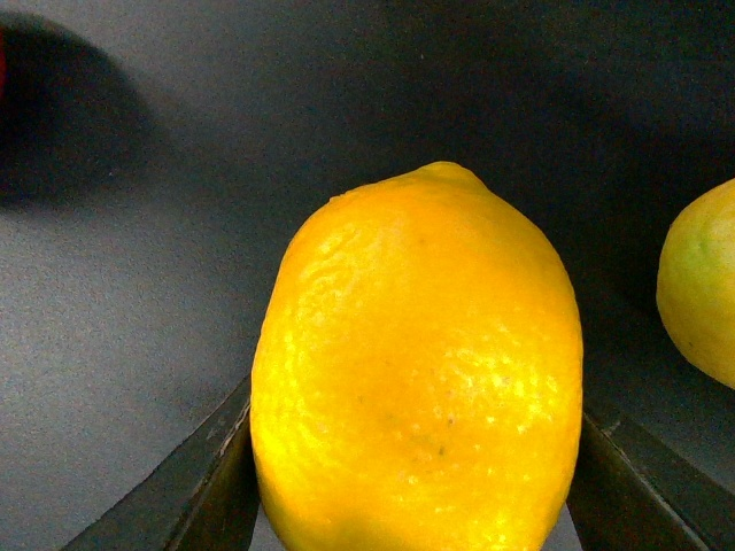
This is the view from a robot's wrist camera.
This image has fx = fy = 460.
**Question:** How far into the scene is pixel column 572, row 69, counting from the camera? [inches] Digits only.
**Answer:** 5.7

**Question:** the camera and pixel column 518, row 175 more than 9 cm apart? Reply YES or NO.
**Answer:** YES

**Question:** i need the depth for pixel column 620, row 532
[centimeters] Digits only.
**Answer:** 7.3

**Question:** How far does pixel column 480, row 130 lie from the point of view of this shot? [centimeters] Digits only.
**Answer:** 14.3

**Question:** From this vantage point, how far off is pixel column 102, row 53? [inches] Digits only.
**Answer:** 5.6

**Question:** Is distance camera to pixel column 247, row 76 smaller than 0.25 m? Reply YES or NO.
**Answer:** YES

